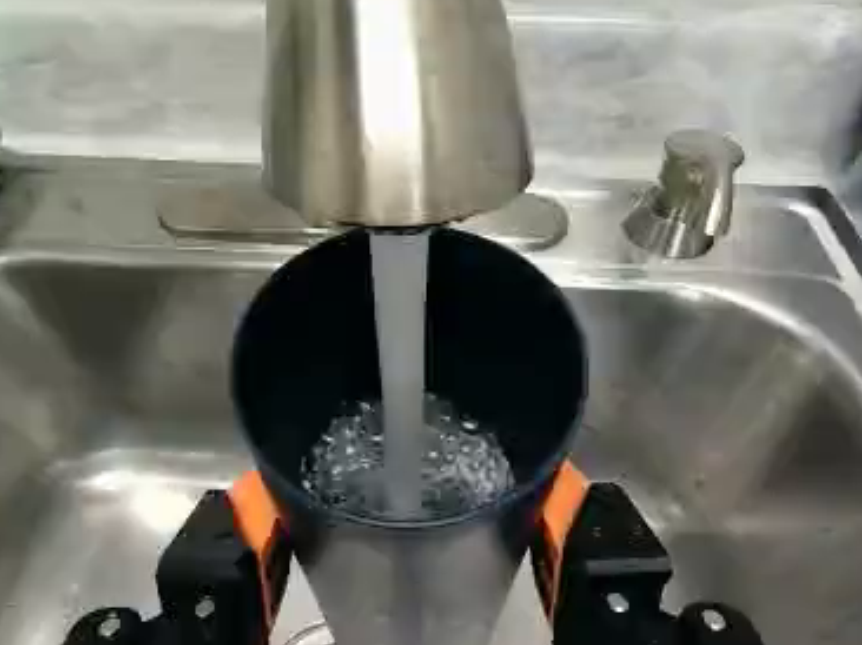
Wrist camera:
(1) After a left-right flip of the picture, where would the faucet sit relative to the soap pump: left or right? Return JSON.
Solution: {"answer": "right"}
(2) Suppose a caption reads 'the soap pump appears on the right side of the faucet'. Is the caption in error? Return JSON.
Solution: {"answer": "no"}
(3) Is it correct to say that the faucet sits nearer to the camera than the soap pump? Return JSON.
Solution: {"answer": "yes"}
